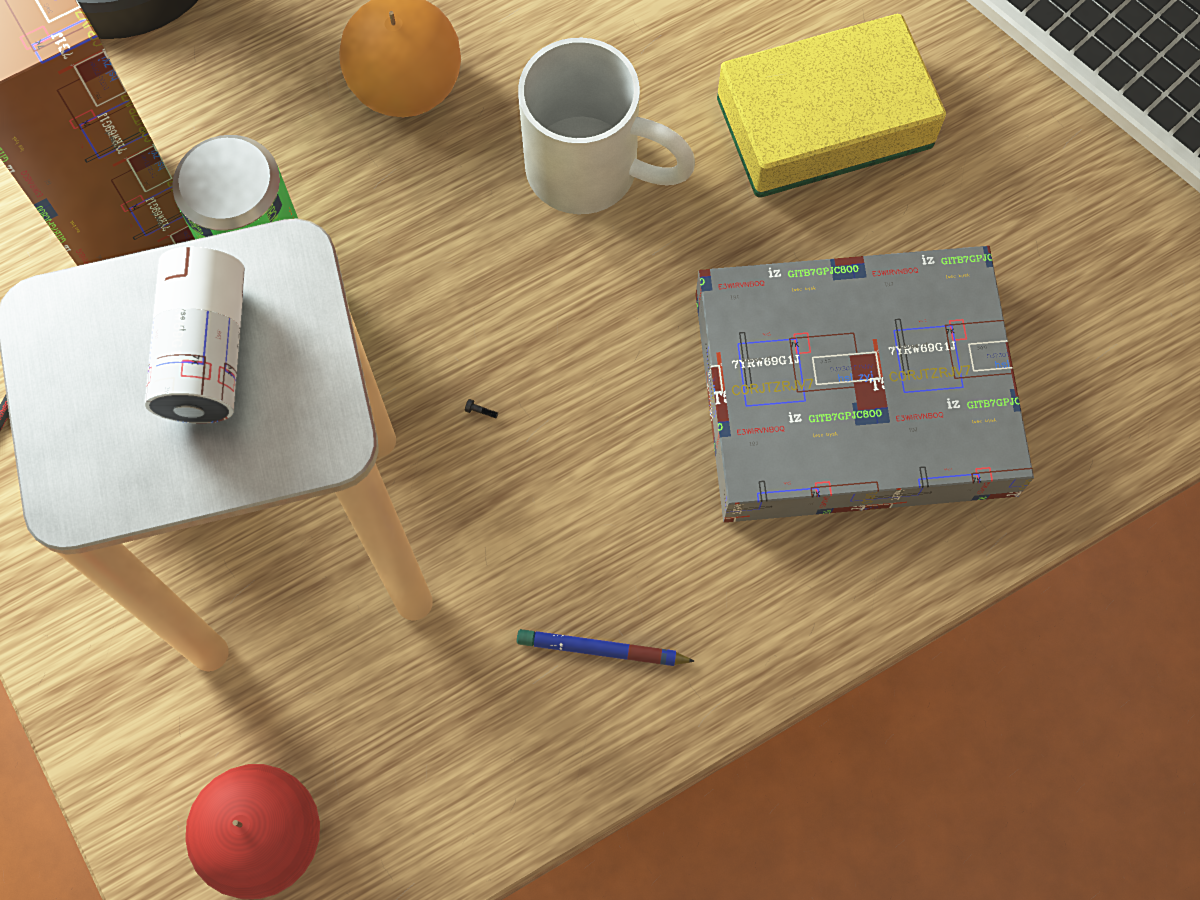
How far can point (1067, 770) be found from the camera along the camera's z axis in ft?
5.721

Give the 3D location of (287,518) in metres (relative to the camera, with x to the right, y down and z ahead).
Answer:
(-0.171, 0.037, 0.861)

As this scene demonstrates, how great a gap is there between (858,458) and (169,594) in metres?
0.358

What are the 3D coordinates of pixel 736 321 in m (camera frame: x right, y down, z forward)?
(0.075, -0.070, 0.861)

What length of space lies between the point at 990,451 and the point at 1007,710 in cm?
100.5

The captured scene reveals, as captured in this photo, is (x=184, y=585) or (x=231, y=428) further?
(x=184, y=585)

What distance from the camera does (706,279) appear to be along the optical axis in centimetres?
86.9

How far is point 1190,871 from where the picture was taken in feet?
5.604

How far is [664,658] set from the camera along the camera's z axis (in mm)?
827

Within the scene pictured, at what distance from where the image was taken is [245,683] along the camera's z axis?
2.726 ft

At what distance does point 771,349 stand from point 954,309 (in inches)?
4.09

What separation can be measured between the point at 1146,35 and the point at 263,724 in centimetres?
64.7

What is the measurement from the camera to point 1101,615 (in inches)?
70.90

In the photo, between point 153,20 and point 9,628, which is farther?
point 153,20

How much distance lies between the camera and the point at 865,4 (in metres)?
0.968

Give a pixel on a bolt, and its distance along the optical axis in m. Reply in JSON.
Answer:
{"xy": [479, 409], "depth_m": 0.875}

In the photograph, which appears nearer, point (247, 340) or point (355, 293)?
point (247, 340)

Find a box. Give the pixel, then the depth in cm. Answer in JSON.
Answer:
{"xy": [860, 384], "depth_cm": 84.9}

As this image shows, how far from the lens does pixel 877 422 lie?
2.762 ft
